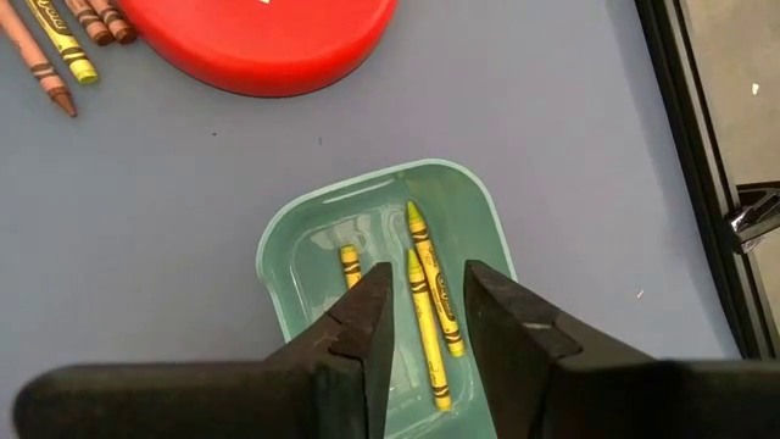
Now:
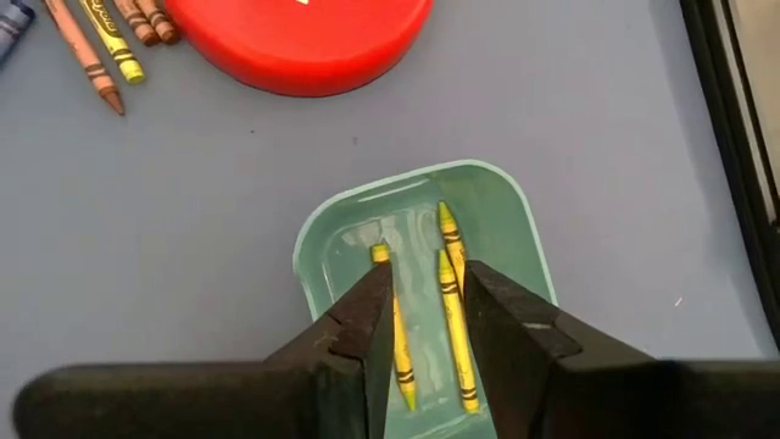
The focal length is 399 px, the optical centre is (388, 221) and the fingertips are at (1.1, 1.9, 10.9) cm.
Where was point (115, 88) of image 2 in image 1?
[66, 89]
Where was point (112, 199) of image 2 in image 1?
[64, 205]
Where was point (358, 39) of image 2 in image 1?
[323, 39]
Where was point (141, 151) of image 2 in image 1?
[96, 155]
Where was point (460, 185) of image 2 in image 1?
[427, 184]
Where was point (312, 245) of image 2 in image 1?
[277, 248]
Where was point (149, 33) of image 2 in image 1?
[101, 31]
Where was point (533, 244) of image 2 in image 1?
[499, 243]
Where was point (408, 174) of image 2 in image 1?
[374, 174]
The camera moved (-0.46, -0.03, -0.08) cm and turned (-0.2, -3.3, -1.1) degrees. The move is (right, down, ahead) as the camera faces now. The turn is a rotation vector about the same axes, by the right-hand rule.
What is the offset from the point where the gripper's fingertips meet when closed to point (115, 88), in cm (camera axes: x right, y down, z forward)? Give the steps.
Match in image 1: (66, 89)
Lens distortion: small
Corrected for the turn = (66, 89) rotated by (0.2, 3.3, 1.1) degrees = (104, 87)
Shift in x = 104 − 115 = -11 px
Pixels from centre = 104 − 388 = -284 px
Depth = (focal length × move right − pixels from centre × move ahead) / shift = (399 × (-0.46) − (-284) × (-0.08)) / (-11) = (-183.54 − 22.72) / (-11) = -206.26 / (-11) = 18.8 cm
Right of the camera = (x − centre x) × depth / focal length = (115 − 388) × 18.8 / 399 = -12.9 cm
Down from the camera = (y − centre y) × depth / focal length = (88 − 221) × 18.8 / 399 = -6.3 cm
From the fingertips = (right, down, depth) − fingertips = (-12.9, -6.3, 18.8) − (1.1, 1.9, 10.9) = (-14.0, -8.2, 7.9) cm
Between the fingers? no
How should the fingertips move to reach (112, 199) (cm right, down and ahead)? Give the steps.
Match in image 1: (64, 205)
Lens distortion: small, but the shift is too small to rely on once the turn is undone
Depth by eye ≈ 19.0 cm
Right of the camera ≈ -13.3 cm
Down from the camera ≈ -1.1 cm
From the fingertips = (right, down, depth) − fingertips = (-13.3, -1.1, 19.0) − (1.1, 1.9, 10.9) = (-14.4, -3.0, 8.1) cm
Between the fingers? no
